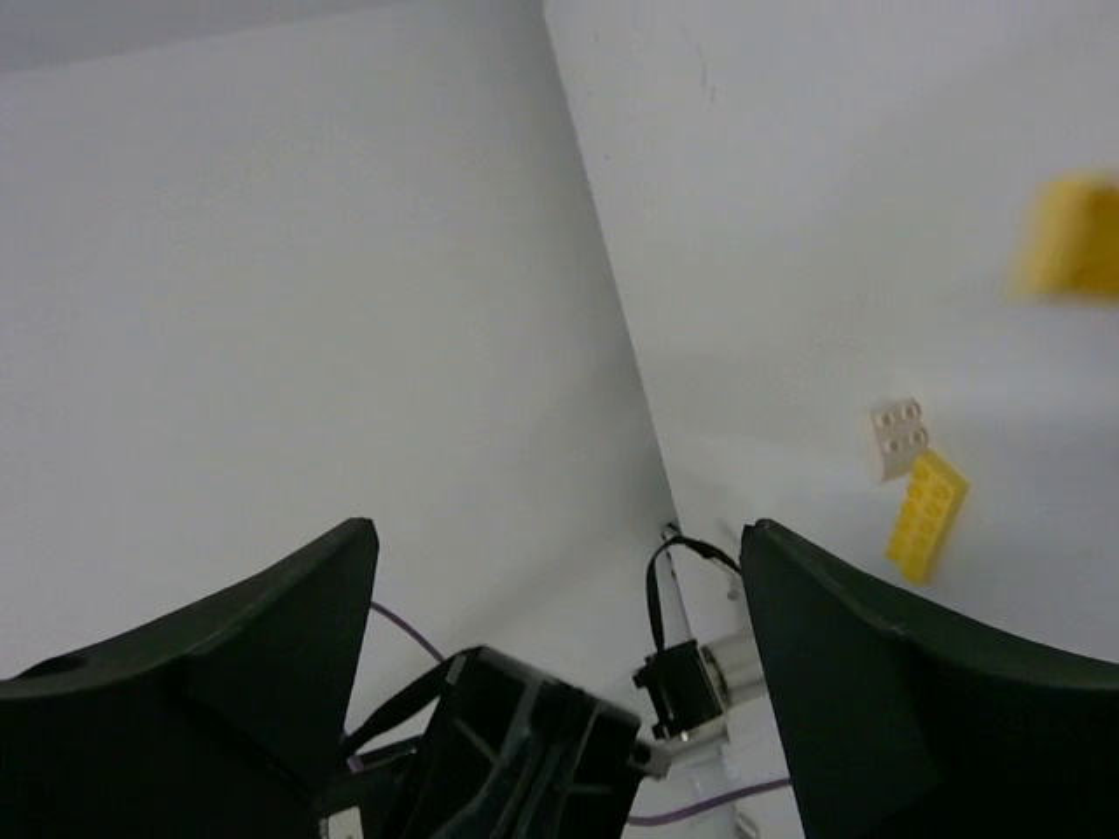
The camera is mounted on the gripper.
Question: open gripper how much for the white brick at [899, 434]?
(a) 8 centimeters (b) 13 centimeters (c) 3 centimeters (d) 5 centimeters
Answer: c

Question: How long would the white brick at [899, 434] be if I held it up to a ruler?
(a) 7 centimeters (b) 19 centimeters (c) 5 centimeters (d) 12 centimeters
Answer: c

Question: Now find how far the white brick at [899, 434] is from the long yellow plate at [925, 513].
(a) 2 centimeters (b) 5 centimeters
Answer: b

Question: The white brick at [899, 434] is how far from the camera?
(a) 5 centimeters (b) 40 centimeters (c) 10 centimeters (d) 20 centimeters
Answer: b

